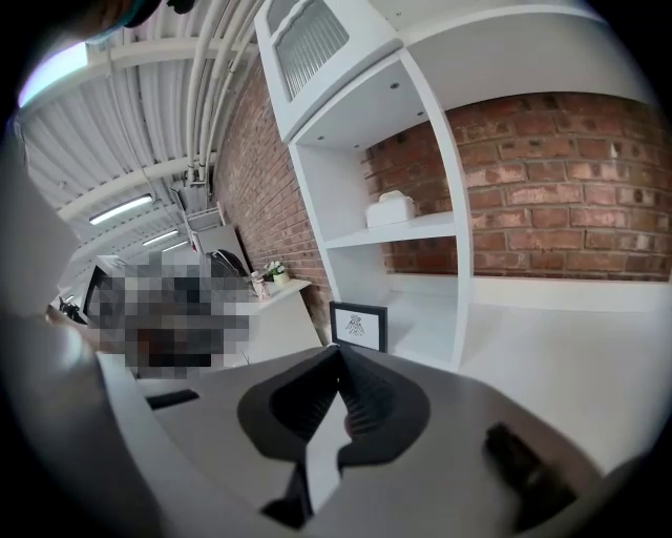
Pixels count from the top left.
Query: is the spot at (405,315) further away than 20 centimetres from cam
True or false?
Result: True.
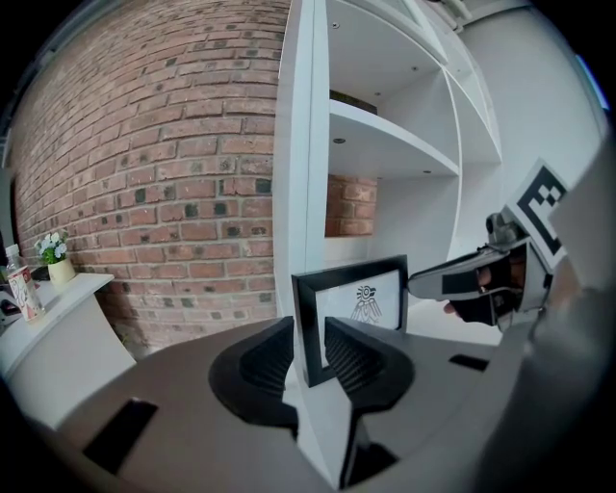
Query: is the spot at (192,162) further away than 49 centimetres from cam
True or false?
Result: False.
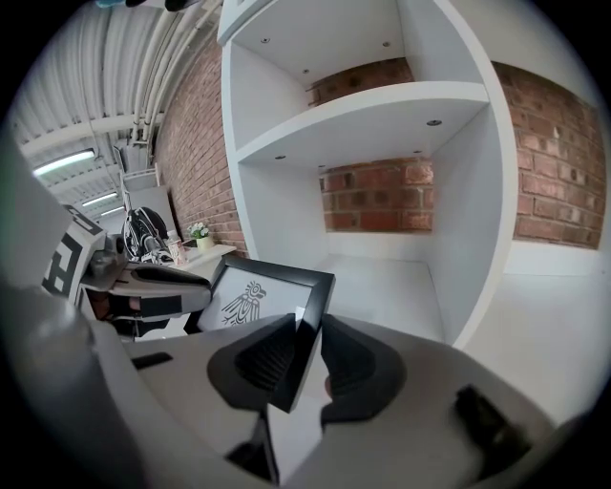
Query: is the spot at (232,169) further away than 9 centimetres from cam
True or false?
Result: True.
